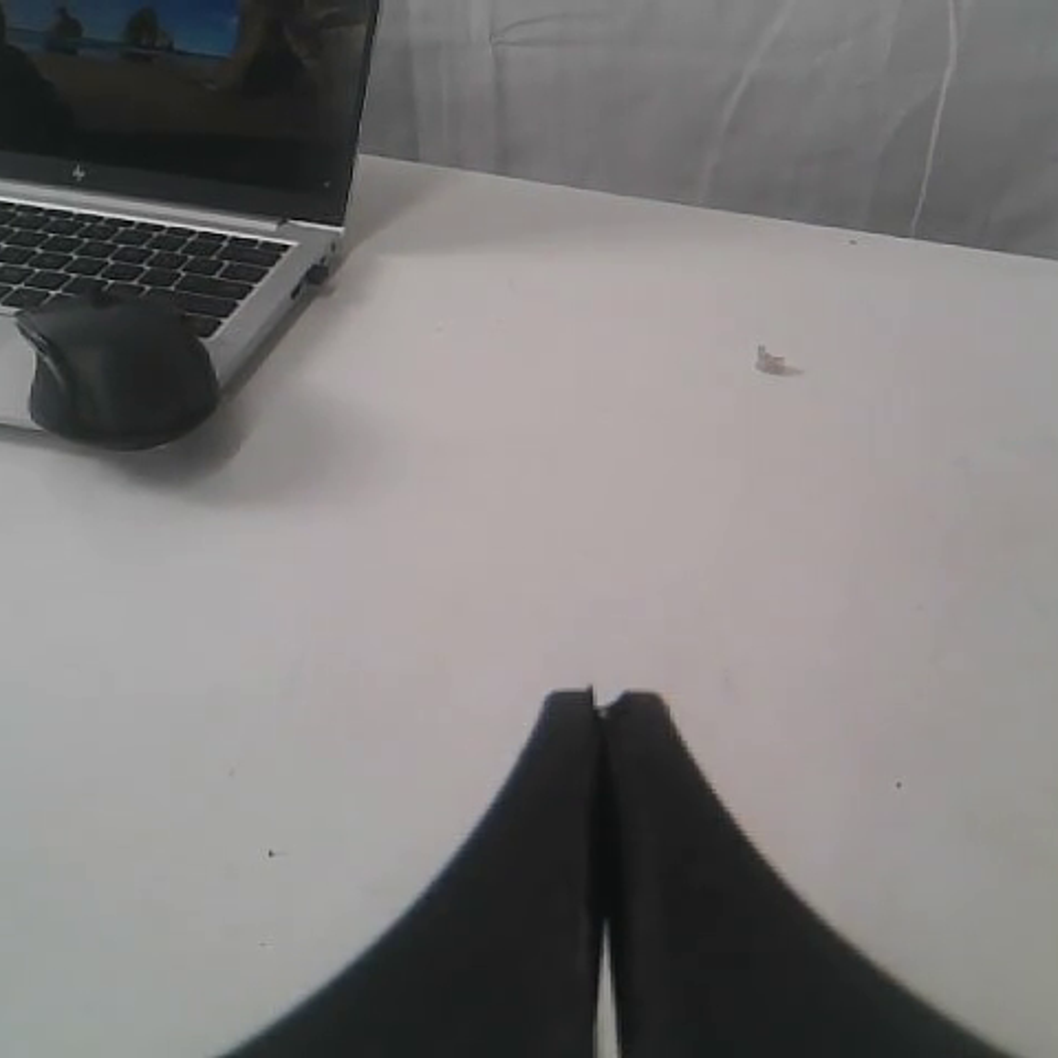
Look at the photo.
open gripper how much for the black mouse (centimeters)? Tell me briefly.
6.9 cm, roughly.
If I drew a straight line from the black mouse at pixel (x=115, y=371) to the laptop at pixel (x=111, y=199), how long would it be (centimeters)? Answer in a sentence.
I'd say 23.0 cm.
